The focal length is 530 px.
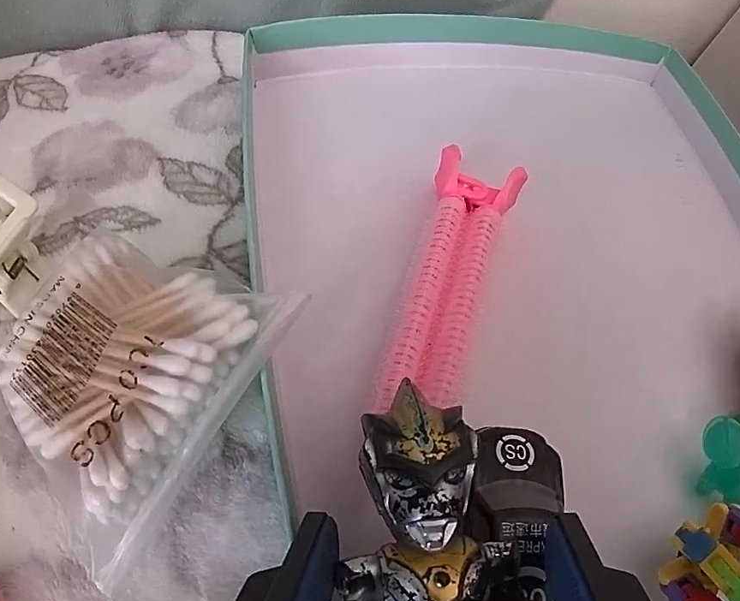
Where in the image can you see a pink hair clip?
(457, 292)

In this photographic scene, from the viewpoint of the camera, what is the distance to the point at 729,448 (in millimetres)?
139

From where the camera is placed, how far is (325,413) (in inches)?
6.21

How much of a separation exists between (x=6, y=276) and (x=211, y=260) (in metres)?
0.08

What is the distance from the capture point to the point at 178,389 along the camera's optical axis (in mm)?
123

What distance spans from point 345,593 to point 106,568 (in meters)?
0.06

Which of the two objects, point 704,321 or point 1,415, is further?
point 704,321

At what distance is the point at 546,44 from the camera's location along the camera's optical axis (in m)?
0.24

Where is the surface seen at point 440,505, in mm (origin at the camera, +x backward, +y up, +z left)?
(-104, -43, -14)

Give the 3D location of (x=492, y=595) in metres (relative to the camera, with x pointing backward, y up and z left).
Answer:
(-0.108, -0.069, -0.028)

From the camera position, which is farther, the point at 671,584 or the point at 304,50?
the point at 304,50

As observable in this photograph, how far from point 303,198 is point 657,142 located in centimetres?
18.2

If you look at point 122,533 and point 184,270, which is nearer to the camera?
point 122,533

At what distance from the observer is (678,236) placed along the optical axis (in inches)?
8.16

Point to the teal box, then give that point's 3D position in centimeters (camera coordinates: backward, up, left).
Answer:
(611, 231), at (-20.4, 3.2, -10.0)

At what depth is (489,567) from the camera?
0.10 meters

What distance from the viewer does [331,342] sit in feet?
0.56

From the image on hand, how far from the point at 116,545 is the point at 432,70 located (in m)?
0.24

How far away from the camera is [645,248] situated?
0.20 metres
